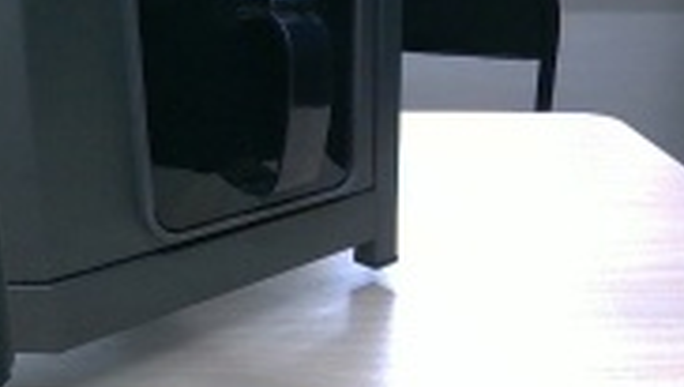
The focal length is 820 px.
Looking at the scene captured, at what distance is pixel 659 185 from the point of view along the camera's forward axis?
1.358 feet

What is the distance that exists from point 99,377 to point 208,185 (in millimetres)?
62

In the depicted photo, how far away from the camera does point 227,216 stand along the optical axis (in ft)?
0.751

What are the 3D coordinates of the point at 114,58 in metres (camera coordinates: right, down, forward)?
(-0.055, -0.033, 0.195)

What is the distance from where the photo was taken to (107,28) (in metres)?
0.191

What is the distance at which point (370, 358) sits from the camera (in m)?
0.239

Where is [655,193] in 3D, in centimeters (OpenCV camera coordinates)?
(15.0, 0.0, 40.0)

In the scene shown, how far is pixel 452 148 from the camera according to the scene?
481mm

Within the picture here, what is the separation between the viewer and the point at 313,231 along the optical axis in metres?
0.256

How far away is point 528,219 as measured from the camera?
1.183 ft

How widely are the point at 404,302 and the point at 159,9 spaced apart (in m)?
0.130

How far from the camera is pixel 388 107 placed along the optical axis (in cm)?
26.8

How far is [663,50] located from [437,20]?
78.1cm

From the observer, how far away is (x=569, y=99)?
66.83 inches

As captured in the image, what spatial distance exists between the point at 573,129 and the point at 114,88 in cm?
38.2

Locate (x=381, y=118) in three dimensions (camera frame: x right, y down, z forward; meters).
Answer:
(0.013, -0.025, 0.268)

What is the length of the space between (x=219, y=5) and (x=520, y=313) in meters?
0.138

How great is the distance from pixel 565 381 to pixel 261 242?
0.307 feet
